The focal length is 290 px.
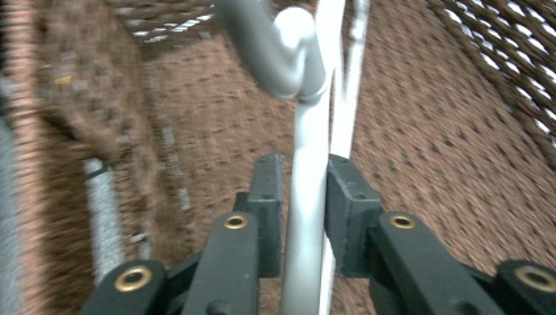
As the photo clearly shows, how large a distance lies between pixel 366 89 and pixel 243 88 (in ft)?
0.314

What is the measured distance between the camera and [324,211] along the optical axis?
9.2 cm

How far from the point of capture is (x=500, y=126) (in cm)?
19.8

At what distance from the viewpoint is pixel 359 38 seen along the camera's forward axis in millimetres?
234

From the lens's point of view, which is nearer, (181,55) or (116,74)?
(116,74)

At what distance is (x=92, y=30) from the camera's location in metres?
0.168

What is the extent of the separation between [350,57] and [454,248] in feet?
0.511

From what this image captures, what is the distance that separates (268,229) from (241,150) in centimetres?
13.3

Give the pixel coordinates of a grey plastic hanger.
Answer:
(304,217)

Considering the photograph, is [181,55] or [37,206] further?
[181,55]

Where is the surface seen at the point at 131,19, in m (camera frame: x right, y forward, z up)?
(-0.115, 0.222, 0.109)

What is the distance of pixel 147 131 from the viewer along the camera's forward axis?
0.189 m

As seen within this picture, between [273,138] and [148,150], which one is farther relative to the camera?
[273,138]

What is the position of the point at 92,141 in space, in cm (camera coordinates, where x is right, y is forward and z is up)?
(-8.4, 12.7, 0.8)

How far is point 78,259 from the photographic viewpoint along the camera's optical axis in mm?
97

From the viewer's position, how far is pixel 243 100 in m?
0.221

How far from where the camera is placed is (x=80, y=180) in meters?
0.111

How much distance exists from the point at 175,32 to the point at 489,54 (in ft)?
0.813
